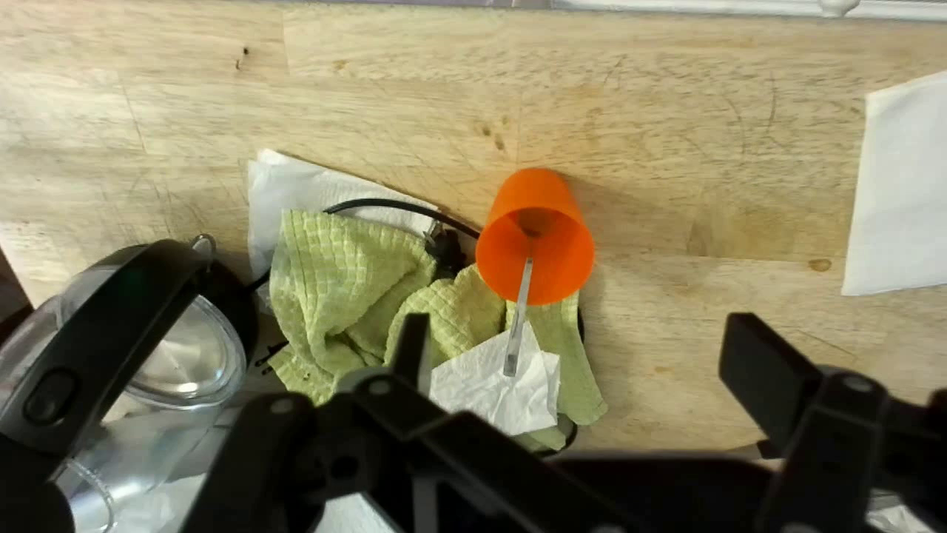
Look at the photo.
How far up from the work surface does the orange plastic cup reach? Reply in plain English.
In this pose, the height of the orange plastic cup is 0.096m.
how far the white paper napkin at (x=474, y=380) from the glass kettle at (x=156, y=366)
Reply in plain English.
Measured point to point, the white paper napkin at (x=474, y=380) and the glass kettle at (x=156, y=366) are 0.277m apart.
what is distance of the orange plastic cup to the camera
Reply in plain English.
The camera's distance to the orange plastic cup comes out to 0.365m.
